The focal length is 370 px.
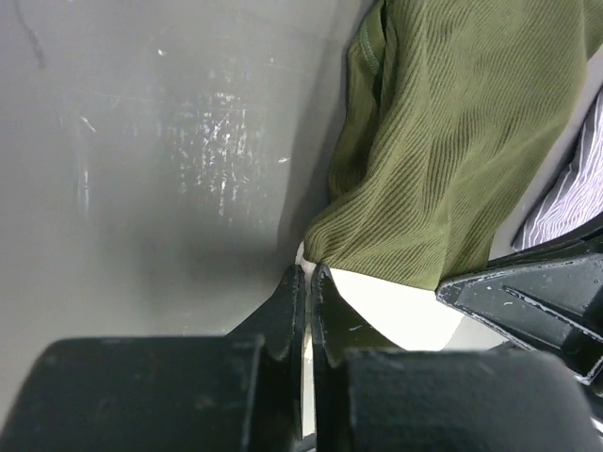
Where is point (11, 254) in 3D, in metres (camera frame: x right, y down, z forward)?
(-0.076, 0.007, 0.094)

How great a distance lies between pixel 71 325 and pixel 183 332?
1.40 inches

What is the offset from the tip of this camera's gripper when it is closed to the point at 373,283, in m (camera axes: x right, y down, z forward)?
(0.030, 0.007, 0.018)

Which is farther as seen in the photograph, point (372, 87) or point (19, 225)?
point (372, 87)

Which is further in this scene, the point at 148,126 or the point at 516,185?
the point at 516,185

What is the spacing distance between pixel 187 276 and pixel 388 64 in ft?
0.338

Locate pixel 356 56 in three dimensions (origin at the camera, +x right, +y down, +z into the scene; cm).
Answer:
(1.8, -6.1, 13.2)

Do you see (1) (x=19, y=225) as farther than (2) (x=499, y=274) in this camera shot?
No

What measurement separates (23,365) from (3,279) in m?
0.028

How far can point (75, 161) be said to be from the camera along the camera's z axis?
0.313 feet

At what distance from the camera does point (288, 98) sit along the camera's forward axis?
125 millimetres

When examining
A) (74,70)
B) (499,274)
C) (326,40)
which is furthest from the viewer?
(499,274)

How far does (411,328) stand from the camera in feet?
0.653

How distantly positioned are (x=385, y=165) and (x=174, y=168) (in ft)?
0.239

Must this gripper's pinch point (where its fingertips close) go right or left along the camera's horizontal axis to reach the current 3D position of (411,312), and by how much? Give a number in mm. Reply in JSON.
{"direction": "right", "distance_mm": 54}

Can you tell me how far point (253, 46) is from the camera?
0.113 metres

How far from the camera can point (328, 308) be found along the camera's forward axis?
0.320 ft

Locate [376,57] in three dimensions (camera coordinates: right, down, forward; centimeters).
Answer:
(2.5, -6.1, 13.3)

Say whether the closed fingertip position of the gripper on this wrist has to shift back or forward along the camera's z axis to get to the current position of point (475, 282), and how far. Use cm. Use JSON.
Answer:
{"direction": "forward", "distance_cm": 4.8}

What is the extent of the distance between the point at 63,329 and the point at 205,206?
0.055 m

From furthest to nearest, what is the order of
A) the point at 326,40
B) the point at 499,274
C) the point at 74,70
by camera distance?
the point at 499,274 > the point at 326,40 > the point at 74,70

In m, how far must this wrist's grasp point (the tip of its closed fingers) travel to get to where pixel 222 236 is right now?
0.040

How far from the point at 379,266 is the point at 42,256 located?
122 millimetres

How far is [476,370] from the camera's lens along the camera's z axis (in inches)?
1.26

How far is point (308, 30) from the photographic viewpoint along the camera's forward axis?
0.122 m

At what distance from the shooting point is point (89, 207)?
100 millimetres

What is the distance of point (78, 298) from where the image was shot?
0.106m
